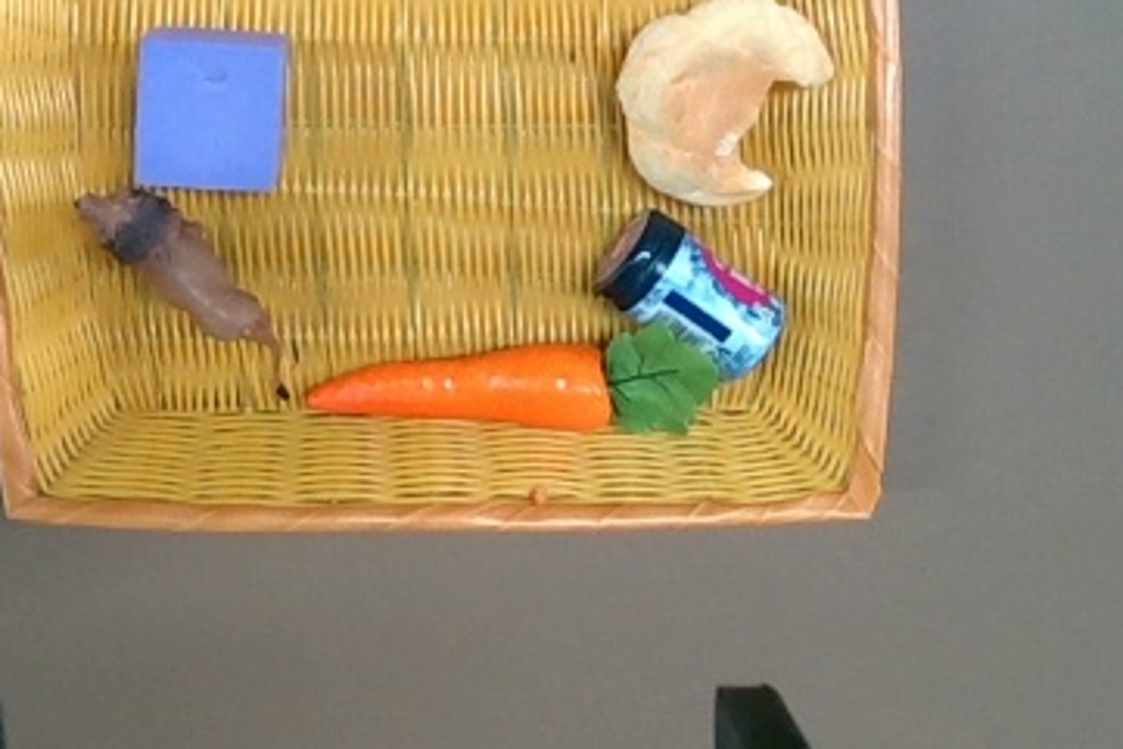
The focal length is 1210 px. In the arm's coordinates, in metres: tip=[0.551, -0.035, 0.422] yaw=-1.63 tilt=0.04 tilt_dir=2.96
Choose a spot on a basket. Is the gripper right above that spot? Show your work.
Basket: at (461, 1)
Where the gripper would land: (418, 261)
Error right in the picture ≈ 0.022 m
Error up in the picture ≈ 0.120 m
Picture right, in the arm's axes = (cos(yaw), sin(yaw)) = (cos(-1.63), sin(-1.63)) = (-0.059, -0.998)
Picture up, in the arm's axes = (-sin(yaw), cos(yaw)) = (0.998, -0.059)
Move = error right × picture right + error up × picture up = 0.022 × (-0.059, -0.998) + 0.120 × (0.998, -0.059) = (0.118, -0.029) m
Goal = tip + move = (0.551, -0.035) + (0.118, -0.029) = (0.669, -0.064) m
Distance to move = √(0.118² + (-0.029)²) = 0.122 m
Lined up (within 0.02 m)? 0.122 ≥ 0.02, so no
